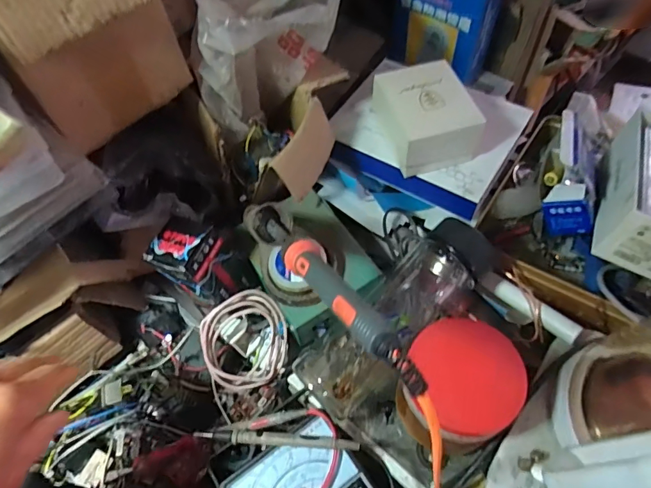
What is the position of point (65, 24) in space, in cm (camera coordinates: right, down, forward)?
(-18.2, -15.4, 31.4)

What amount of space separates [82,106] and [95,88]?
0.060ft

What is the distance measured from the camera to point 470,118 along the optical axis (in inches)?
18.06

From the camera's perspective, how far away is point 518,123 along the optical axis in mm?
530

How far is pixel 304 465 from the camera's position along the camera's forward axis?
0.397m

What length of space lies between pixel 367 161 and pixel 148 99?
25.3cm

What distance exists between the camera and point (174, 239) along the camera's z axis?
404 millimetres

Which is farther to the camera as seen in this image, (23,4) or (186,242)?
(186,242)

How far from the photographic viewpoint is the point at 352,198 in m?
0.525

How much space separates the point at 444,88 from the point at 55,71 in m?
0.365

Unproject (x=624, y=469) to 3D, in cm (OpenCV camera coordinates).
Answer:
(16.9, 12.8, 25.4)

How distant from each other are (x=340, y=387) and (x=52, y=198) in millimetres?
272

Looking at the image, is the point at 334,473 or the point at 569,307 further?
the point at 569,307

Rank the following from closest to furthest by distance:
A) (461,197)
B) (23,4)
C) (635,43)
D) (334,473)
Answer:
(23,4)
(334,473)
(461,197)
(635,43)

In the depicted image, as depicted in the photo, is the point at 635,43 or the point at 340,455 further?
the point at 635,43

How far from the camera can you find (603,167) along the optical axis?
1.695ft

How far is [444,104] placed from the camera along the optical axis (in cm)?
47.4

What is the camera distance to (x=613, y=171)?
0.477m

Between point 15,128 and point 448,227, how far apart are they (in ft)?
1.155

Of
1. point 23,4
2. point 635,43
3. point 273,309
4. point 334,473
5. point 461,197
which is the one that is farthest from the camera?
point 635,43

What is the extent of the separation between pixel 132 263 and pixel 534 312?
1.338ft

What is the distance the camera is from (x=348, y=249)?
1.516 ft

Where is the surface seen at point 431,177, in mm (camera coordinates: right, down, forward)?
(119, -74, 503)
